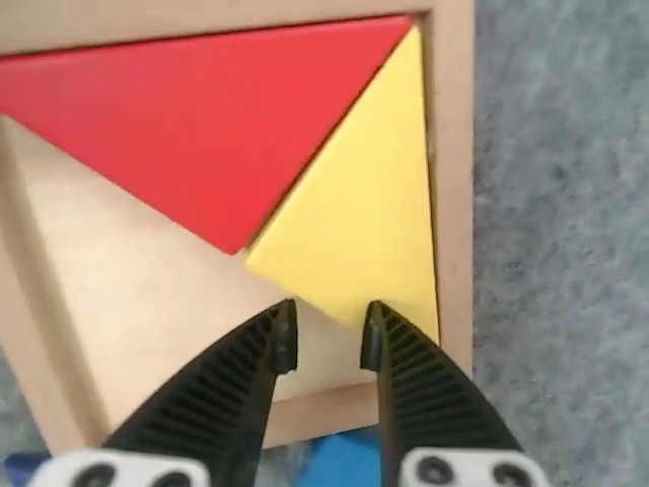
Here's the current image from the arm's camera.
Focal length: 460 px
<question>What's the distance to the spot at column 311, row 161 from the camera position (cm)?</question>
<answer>Around 11.3 centimetres.</answer>
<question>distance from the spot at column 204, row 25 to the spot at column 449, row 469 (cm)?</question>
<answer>About 9.6 centimetres apart.</answer>
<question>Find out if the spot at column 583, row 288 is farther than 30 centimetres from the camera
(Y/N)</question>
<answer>N</answer>
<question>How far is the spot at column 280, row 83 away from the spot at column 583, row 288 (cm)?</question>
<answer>11.4 centimetres</answer>
